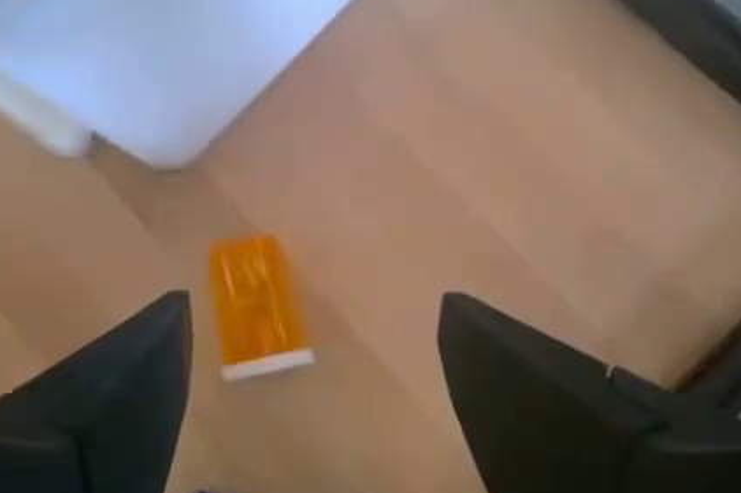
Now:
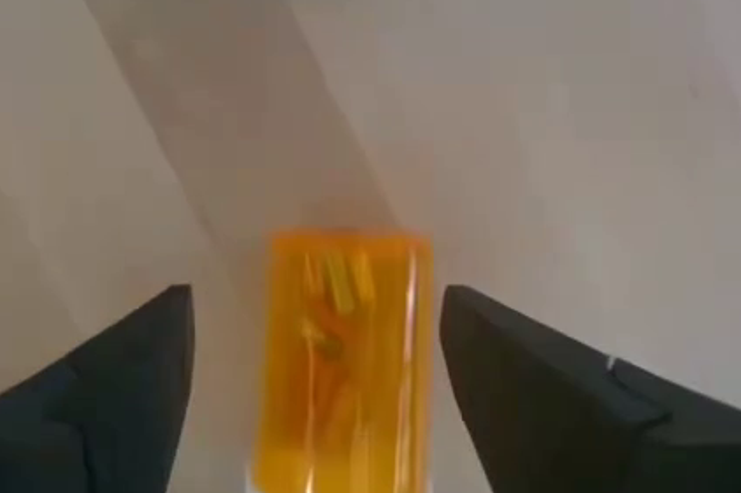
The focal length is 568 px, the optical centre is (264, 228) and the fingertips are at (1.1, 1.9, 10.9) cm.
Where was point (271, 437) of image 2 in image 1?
[225, 337]
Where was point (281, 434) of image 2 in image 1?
[229, 334]
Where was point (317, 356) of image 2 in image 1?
[236, 294]
